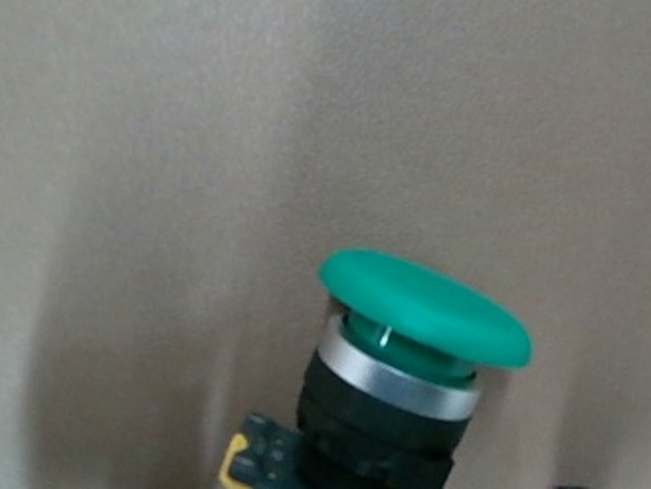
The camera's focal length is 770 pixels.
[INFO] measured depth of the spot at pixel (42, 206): 145 mm
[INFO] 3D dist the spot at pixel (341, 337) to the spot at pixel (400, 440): 19 mm
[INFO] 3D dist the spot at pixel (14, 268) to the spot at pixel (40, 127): 26 mm
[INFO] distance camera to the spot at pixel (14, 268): 146 mm
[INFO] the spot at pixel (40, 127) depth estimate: 144 mm
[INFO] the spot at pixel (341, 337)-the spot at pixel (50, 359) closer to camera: the spot at pixel (341, 337)
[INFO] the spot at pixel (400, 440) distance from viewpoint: 124 mm
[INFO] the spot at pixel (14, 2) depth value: 142 mm
